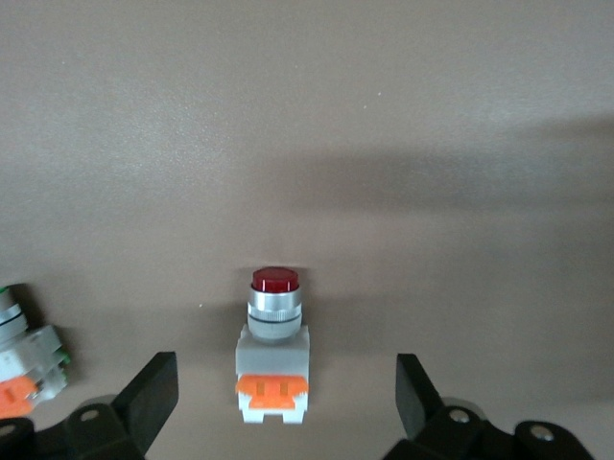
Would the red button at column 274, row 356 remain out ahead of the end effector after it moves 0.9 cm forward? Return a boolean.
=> true
